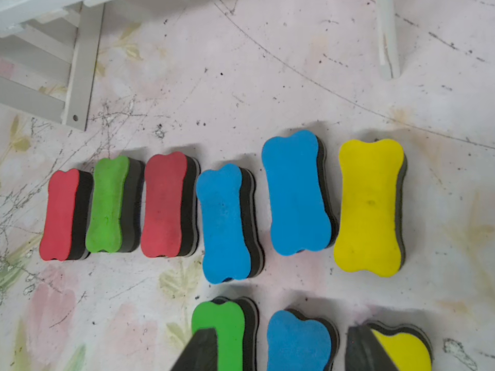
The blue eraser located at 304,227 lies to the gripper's right.
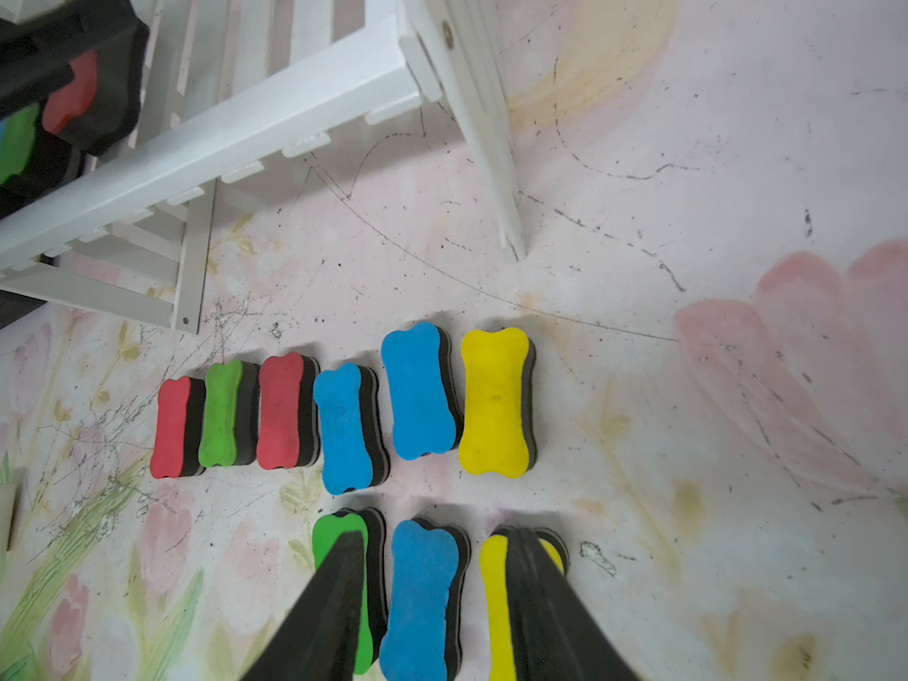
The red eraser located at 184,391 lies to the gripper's left.
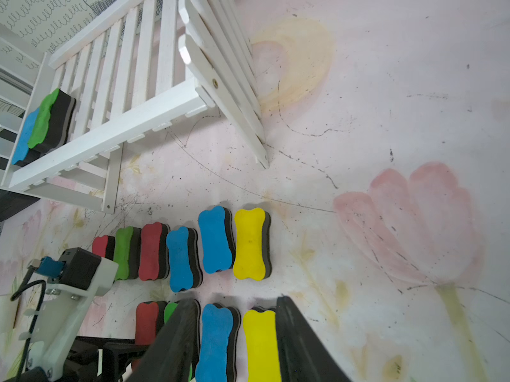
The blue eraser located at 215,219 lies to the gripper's left.
